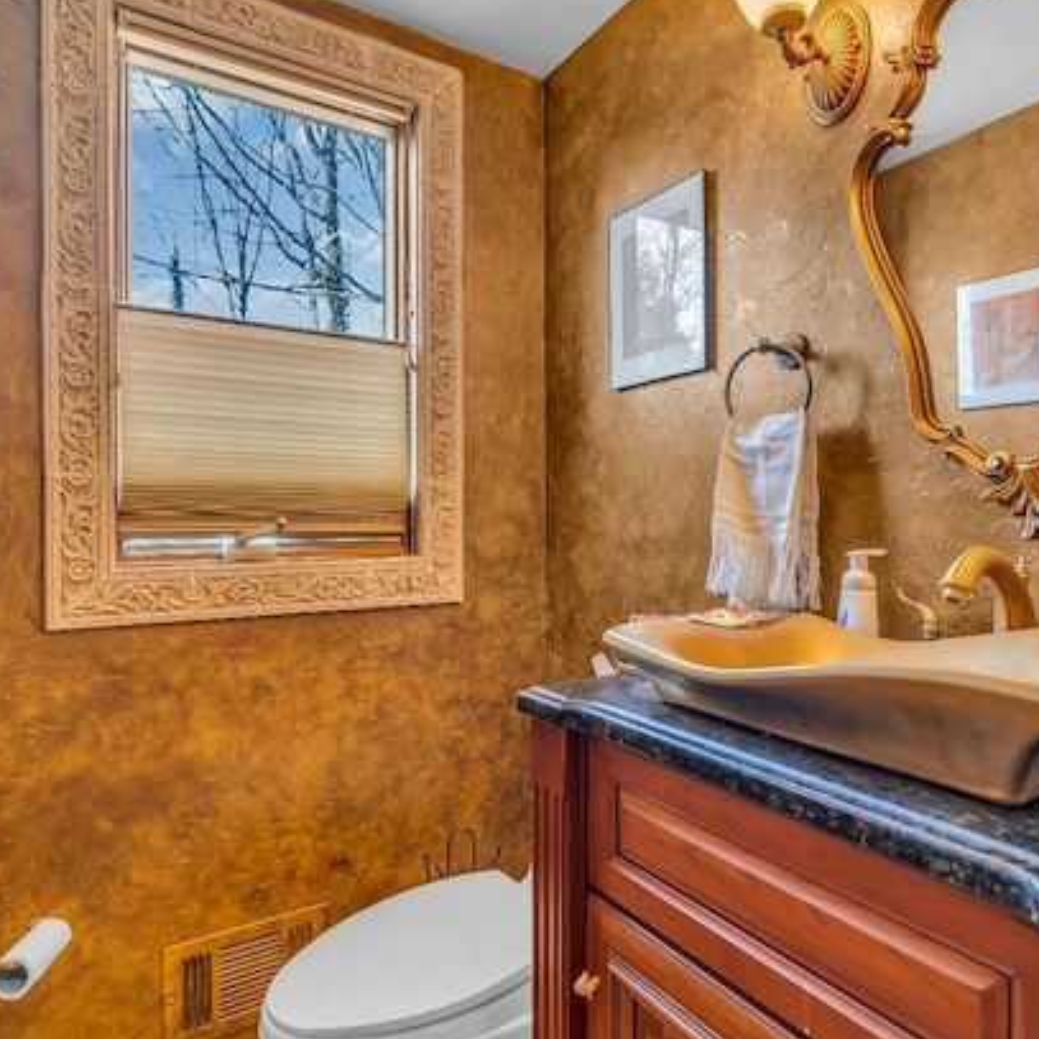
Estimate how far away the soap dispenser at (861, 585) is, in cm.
102.4
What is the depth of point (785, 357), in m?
1.233
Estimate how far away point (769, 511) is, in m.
1.215
